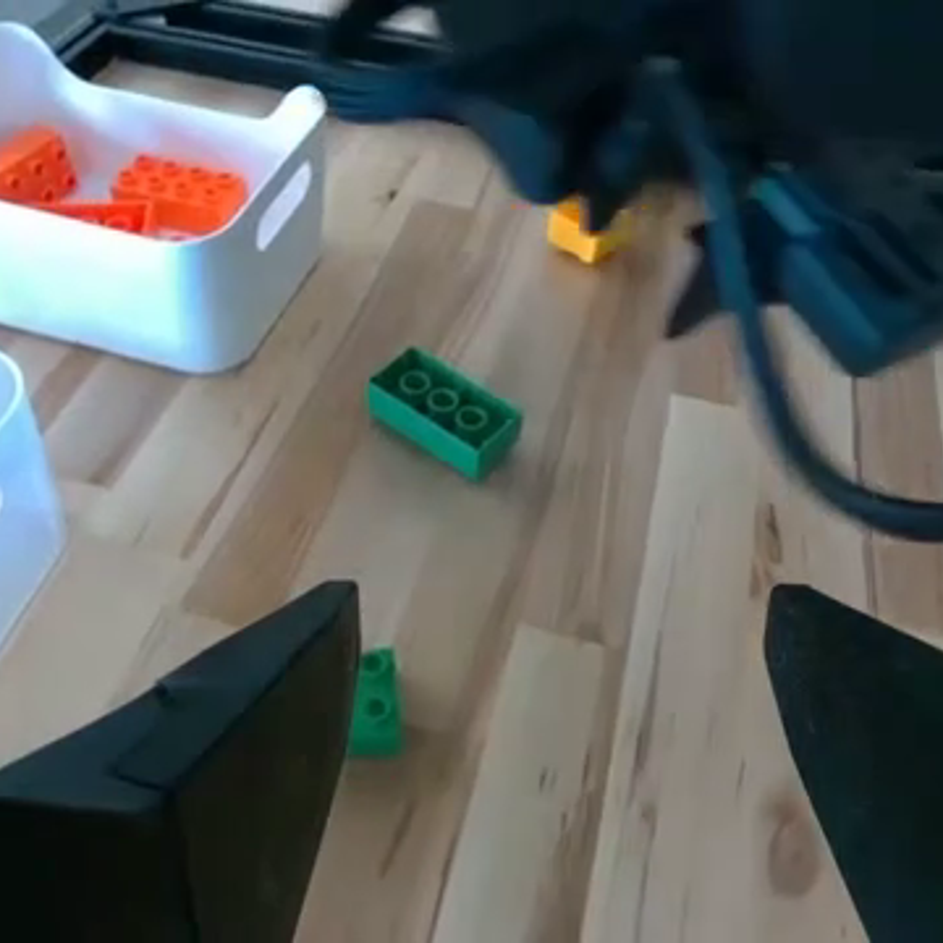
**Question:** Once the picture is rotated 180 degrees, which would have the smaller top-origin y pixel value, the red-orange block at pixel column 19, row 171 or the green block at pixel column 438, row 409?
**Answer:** The green block.

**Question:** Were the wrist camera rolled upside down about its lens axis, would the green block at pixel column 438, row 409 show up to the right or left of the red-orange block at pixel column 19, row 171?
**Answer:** Left.

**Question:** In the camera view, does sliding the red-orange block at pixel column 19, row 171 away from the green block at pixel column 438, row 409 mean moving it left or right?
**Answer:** Left.

